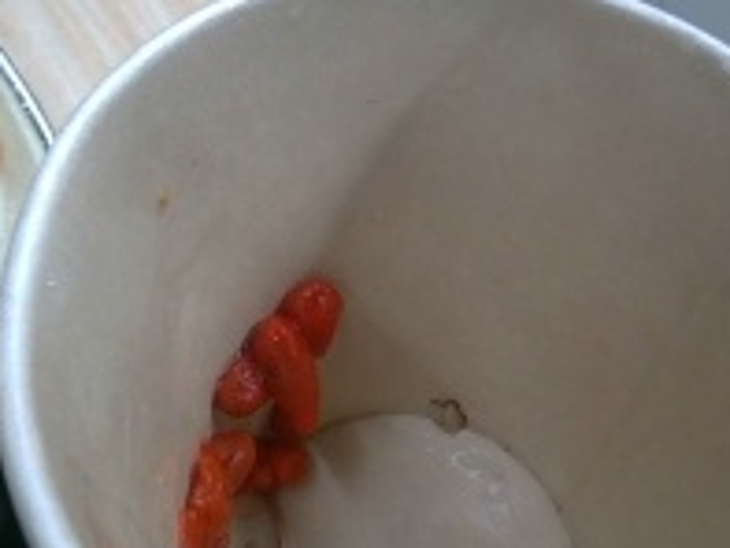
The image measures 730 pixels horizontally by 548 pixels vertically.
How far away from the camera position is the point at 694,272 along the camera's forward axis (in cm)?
9.6

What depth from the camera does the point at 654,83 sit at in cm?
9.1

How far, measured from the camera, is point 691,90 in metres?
0.09

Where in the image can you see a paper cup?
(476, 335)

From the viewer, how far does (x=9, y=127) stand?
21.7cm

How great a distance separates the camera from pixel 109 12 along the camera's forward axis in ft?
1.43

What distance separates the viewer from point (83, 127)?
0.07 m

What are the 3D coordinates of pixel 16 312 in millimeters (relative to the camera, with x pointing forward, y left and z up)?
(65, 28, -3)

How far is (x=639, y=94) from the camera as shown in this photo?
0.305ft

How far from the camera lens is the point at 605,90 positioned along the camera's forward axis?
3.73 inches
